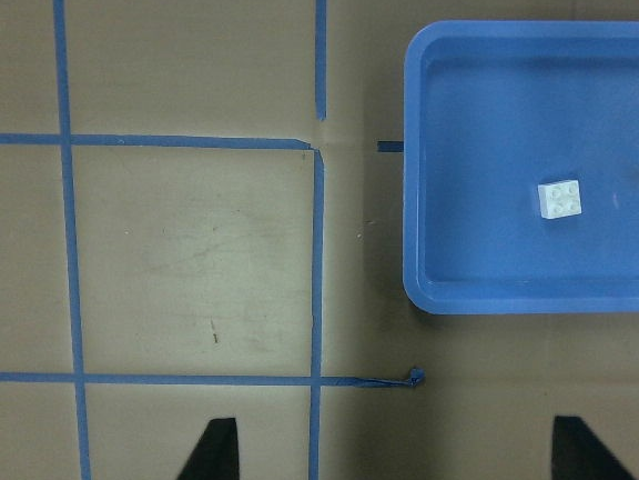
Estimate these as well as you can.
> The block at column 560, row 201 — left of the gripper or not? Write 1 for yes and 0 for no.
0
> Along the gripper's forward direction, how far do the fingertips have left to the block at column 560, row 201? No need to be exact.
13 in
